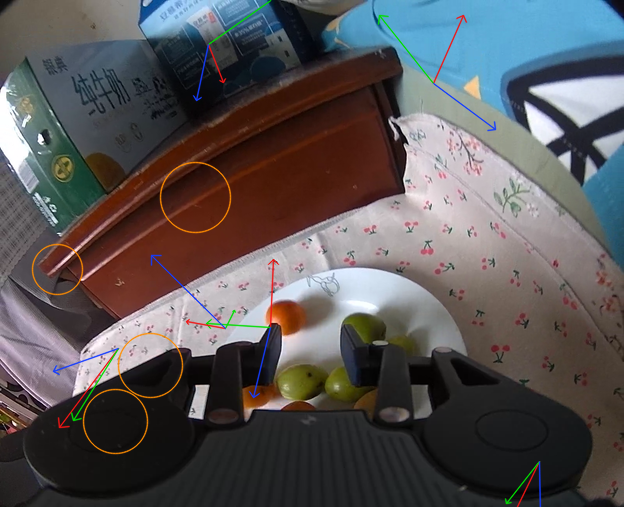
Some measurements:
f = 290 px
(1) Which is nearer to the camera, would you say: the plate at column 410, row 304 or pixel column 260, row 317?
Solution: The plate at column 410, row 304, it seems.
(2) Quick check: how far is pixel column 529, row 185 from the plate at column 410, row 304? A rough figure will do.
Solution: I'd say 123 millimetres.
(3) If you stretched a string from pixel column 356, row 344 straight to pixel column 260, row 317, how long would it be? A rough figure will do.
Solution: Close to 171 millimetres.
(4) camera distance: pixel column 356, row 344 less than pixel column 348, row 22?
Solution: Yes
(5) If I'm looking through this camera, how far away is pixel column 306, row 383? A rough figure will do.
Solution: Somewhere near 184 millimetres.
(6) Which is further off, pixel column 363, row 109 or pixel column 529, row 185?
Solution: Pixel column 363, row 109 is farther.
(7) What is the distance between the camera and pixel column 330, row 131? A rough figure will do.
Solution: Pixel column 330, row 131 sits about 264 millimetres away.
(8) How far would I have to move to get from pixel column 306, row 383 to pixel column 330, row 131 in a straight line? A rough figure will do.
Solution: They're about 225 millimetres apart.
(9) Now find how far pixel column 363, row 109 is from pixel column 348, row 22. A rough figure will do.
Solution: I'd say 129 millimetres.
